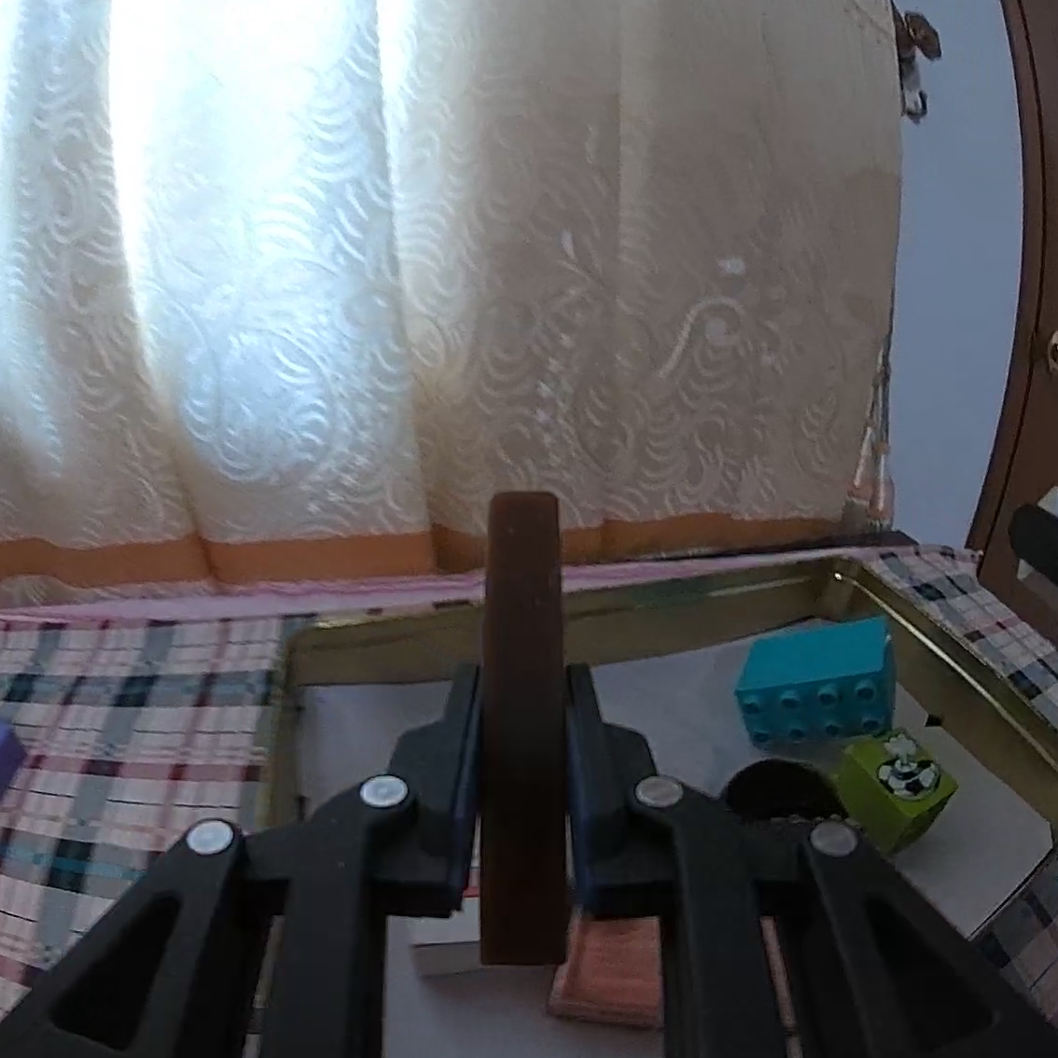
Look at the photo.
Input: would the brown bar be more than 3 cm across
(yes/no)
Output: No.
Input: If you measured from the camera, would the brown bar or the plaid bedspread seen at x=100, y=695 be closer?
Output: The brown bar is in front.
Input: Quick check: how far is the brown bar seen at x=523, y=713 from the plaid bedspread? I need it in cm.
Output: roughly 25.9 cm
